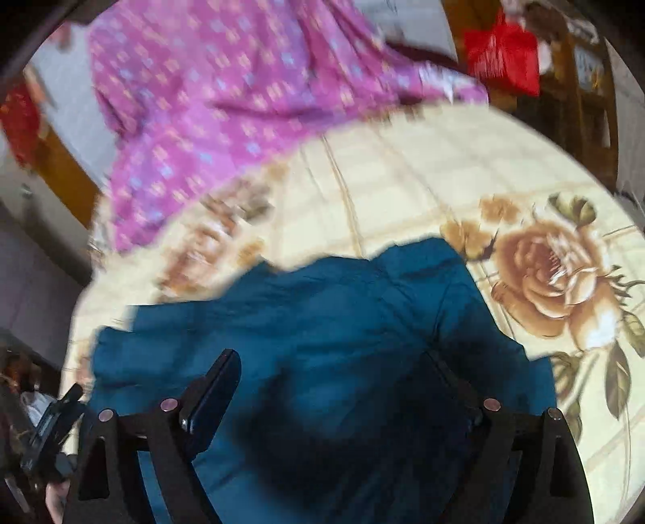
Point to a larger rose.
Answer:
(552,274)

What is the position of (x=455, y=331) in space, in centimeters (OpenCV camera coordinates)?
(9.8, 3.4, 16.7)

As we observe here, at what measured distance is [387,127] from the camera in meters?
0.428

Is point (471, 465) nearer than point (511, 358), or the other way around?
point (471, 465)

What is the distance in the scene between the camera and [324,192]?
1.159 ft

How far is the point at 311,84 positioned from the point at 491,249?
73.6 cm

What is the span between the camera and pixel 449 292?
18.3 cm

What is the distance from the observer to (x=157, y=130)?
1.824ft

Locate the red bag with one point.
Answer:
[504,61]

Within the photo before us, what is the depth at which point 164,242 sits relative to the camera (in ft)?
1.660

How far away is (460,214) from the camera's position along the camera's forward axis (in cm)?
24.2

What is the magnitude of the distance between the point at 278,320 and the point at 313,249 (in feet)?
0.358

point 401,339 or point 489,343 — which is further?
point 401,339

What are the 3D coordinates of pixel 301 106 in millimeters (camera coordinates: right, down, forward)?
(-73, -554, 620)

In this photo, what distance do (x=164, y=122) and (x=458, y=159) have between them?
2.863 ft

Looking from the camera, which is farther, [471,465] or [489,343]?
[489,343]

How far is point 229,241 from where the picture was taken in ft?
1.237

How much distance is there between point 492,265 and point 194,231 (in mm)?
506

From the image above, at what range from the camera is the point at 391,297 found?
0.647 feet
